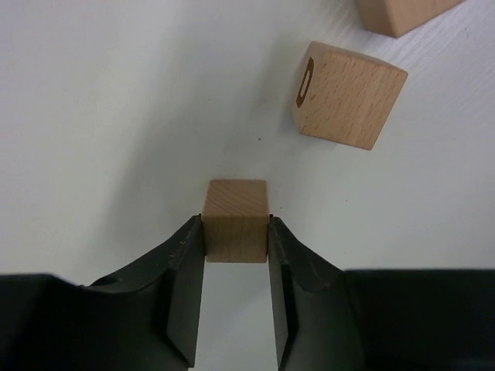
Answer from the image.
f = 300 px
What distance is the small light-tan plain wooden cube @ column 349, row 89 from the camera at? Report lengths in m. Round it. Roughly 0.10 m.
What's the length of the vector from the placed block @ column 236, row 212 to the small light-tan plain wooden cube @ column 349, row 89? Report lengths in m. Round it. About 0.07 m apart.
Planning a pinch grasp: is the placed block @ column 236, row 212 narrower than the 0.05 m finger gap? yep
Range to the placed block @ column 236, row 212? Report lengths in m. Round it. Depth: 0.13 m.
